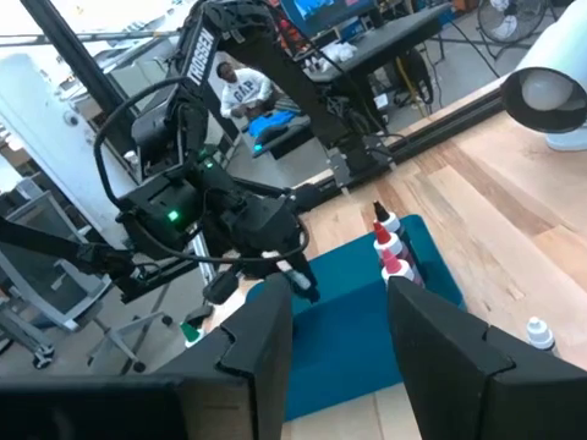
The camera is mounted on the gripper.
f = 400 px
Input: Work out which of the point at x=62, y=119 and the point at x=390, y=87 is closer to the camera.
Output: The point at x=390, y=87
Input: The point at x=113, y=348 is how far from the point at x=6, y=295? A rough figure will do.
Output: 103 cm
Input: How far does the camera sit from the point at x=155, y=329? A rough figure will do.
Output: 277 cm
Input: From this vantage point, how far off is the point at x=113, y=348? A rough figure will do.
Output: 277 cm
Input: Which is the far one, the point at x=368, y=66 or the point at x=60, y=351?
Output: The point at x=60, y=351
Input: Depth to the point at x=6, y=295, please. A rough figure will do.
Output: 305 cm
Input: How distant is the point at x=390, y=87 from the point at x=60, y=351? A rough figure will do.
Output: 357 cm
